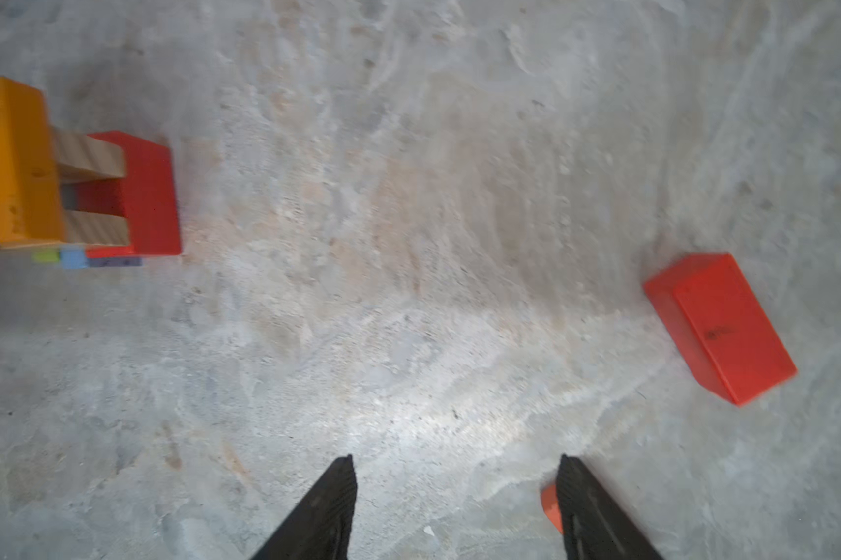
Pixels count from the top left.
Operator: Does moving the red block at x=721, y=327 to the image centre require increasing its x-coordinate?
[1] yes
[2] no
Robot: 2
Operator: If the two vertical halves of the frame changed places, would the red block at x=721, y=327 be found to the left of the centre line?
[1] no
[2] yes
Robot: 2
